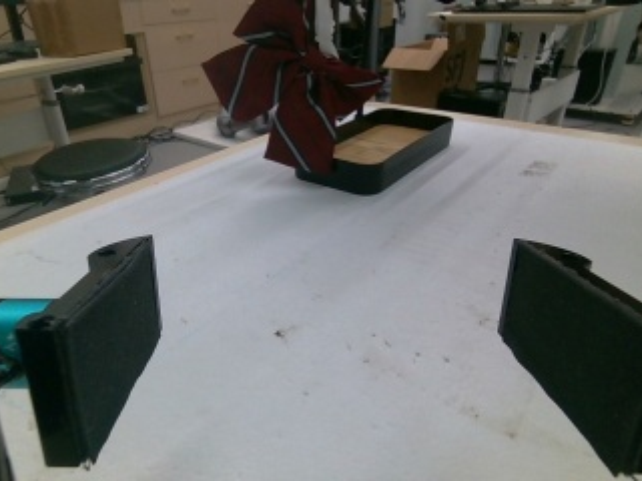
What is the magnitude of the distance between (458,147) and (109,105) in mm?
2566

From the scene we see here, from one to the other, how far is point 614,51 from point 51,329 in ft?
12.801

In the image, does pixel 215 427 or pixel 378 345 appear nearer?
pixel 215 427

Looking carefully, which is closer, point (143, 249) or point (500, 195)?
point (143, 249)

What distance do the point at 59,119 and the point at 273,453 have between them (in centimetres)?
195.1

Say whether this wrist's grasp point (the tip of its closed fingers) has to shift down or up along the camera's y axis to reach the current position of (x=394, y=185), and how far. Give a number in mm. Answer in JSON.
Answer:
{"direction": "up", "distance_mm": 60}

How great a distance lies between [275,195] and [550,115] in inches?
99.68

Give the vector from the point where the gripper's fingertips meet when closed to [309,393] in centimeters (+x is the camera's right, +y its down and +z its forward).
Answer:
(-0.6, 6.6, 9.3)

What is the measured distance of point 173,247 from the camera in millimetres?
323

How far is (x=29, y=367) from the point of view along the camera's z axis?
0.060 metres

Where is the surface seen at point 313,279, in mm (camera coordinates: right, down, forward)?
(-5, 26, 289)

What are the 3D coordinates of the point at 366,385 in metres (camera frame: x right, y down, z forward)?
(0.021, 0.070, 0.212)

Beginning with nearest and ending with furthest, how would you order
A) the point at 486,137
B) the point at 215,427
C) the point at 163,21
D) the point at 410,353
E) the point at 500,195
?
the point at 215,427 → the point at 410,353 → the point at 500,195 → the point at 486,137 → the point at 163,21

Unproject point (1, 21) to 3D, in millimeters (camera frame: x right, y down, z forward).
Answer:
(-1507, -1036, 1923)

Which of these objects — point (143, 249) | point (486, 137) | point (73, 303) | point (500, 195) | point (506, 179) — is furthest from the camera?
point (486, 137)

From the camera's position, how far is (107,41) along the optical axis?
4.755 ft

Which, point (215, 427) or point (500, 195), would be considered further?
point (500, 195)

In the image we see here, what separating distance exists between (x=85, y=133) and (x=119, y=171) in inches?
64.95

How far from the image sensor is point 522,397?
209mm

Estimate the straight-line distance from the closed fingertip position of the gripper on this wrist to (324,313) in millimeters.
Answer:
149

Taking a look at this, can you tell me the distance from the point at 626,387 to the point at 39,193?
89.44 inches

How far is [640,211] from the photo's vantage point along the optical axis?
38.0 centimetres

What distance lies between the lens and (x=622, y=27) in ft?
10.117

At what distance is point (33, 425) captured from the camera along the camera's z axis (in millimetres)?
187

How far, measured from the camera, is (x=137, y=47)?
2515mm

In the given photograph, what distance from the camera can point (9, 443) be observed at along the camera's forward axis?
0.586ft

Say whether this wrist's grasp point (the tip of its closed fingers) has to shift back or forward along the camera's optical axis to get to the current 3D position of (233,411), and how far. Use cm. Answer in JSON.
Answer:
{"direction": "forward", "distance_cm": 8.3}
